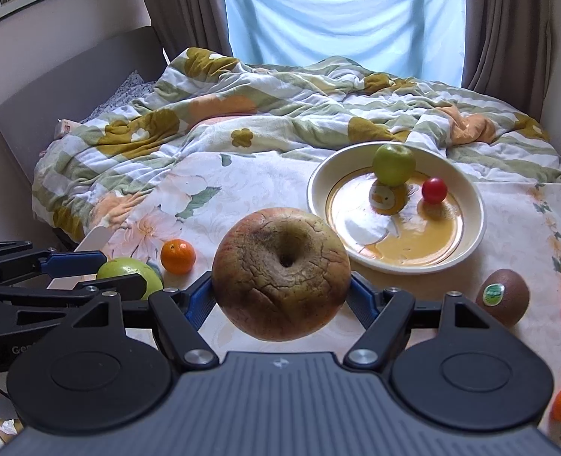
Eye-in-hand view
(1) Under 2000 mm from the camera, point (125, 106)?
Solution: yes
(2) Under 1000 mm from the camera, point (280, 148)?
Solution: yes
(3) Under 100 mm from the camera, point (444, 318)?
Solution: yes
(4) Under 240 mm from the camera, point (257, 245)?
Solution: yes
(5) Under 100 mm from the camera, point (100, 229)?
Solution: no
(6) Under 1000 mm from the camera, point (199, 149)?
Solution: yes
